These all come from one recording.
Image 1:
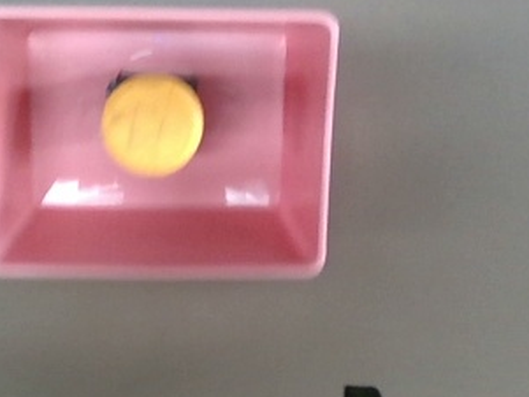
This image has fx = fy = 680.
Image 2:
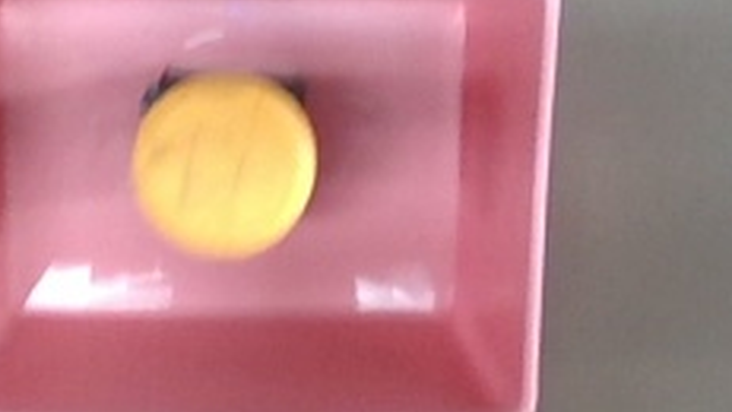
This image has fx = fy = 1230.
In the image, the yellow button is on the left.
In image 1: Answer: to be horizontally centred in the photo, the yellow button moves right.
